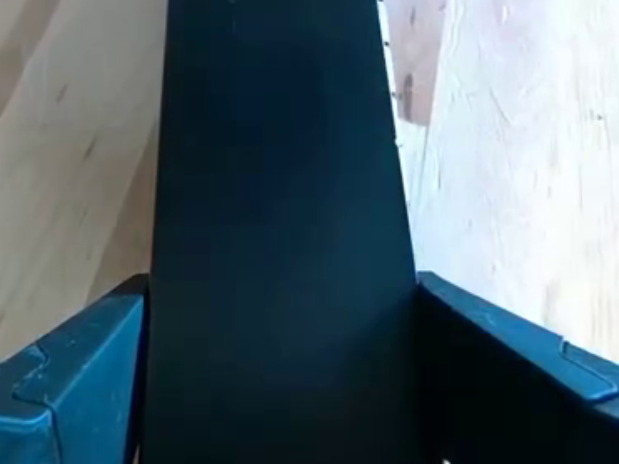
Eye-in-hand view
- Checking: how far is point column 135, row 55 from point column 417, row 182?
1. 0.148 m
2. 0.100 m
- 2
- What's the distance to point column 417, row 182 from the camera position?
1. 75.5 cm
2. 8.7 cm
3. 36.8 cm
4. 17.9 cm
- 4
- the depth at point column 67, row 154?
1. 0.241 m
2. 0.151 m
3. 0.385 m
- 2
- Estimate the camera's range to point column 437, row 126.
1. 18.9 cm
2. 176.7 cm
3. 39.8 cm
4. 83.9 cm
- 1
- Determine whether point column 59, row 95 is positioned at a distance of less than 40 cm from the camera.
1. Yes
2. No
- 1
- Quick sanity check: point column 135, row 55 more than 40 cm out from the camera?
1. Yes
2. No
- 2
